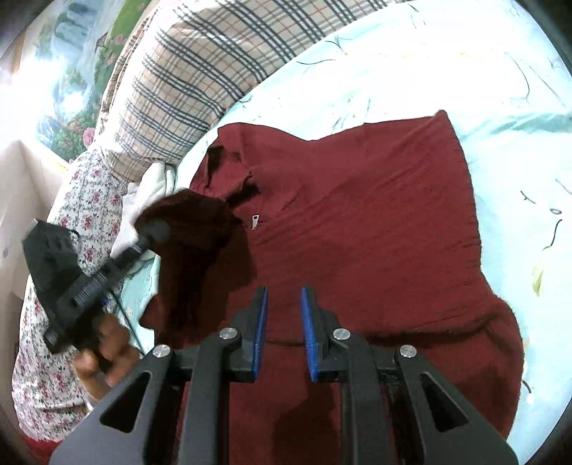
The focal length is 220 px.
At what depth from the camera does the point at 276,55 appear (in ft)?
1.142

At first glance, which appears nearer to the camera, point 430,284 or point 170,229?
point 430,284

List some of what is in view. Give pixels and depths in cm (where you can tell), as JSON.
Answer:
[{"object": "flowered cover", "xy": [89, 193]}, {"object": "plaid pillow", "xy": [200, 67], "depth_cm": 36.5}, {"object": "bed", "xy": [447, 53]}, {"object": "dark red sweater", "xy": [357, 228], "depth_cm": 17.1}]

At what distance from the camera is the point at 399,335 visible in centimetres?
11.4

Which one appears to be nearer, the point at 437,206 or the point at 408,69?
the point at 437,206

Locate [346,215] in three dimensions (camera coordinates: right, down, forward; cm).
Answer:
(5.4, -1.8, 18.3)

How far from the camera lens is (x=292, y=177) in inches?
10.29

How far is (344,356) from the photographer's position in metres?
0.071

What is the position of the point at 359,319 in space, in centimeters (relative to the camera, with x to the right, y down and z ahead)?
(5.2, 5.8, 13.8)

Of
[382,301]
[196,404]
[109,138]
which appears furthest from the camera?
[109,138]

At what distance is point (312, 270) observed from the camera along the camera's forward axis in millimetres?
186

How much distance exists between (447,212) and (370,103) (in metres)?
0.192

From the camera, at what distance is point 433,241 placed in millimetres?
122

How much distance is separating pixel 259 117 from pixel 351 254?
359mm

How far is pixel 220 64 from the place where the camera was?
0.364m

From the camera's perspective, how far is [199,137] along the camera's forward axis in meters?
0.550

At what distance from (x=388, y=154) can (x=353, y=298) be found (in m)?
0.126

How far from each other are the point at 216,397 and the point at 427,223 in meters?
0.154
